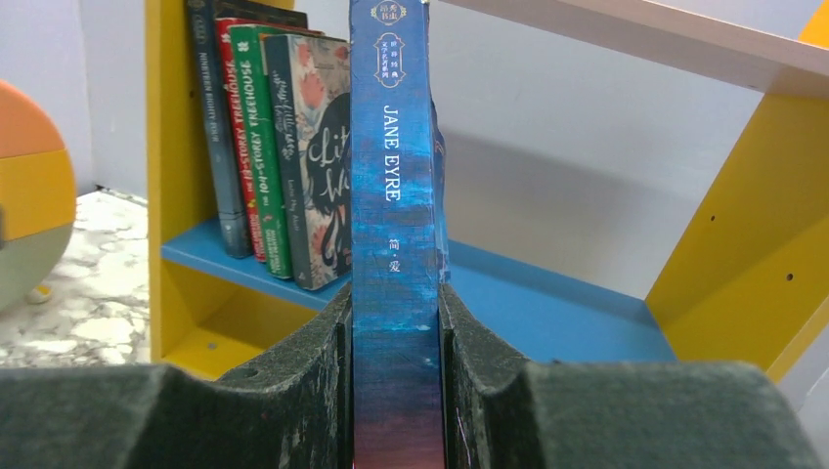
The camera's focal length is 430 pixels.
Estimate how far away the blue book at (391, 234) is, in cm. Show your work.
True size ≈ 2.4 cm
Opposite edges: (351, 234), (437, 234)
Size in the image = 437 - 351 = 86 px
Depth = focal length · true size / size in the image = 430 · 2.4 / 86 = 12.0 cm
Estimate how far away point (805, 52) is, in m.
0.231
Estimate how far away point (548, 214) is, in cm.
59.3
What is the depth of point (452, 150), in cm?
58.7
